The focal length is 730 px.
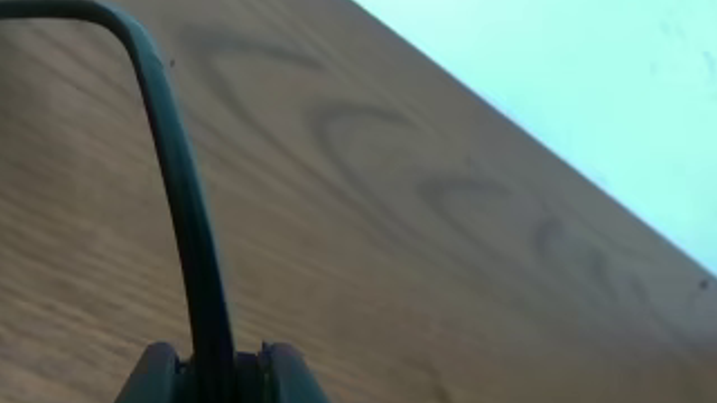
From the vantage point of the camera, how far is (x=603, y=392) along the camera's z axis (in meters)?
0.617

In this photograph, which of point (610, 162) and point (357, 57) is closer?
point (357, 57)

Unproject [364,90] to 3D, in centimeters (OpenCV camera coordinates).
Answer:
(0.2, -7.2, 47.3)

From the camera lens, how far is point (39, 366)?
0.264 meters

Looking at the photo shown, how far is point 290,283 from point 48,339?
138mm

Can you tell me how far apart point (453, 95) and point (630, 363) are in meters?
0.286

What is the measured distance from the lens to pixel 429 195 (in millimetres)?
500

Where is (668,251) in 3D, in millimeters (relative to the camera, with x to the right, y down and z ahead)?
(308, 48, 813)

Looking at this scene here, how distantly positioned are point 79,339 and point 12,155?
0.078 meters

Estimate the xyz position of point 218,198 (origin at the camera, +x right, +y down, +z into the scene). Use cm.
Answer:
(-6.9, -0.2, 35.4)

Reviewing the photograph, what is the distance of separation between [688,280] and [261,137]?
1.974 feet

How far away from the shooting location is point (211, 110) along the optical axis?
364 millimetres

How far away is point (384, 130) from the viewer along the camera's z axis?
479 mm

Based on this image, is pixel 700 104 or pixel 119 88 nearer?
pixel 119 88

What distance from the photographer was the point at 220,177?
0.359m

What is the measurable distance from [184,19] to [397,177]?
17.8 centimetres

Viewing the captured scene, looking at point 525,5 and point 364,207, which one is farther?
point 525,5

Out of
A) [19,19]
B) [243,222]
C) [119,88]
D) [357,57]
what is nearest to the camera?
[19,19]

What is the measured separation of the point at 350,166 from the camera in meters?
0.443

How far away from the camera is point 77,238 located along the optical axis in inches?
11.32

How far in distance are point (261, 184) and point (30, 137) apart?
0.428ft

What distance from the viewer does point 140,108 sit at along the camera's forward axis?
0.328m

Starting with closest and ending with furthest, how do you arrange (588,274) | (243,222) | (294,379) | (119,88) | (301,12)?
(294,379) < (119,88) < (243,222) < (301,12) < (588,274)
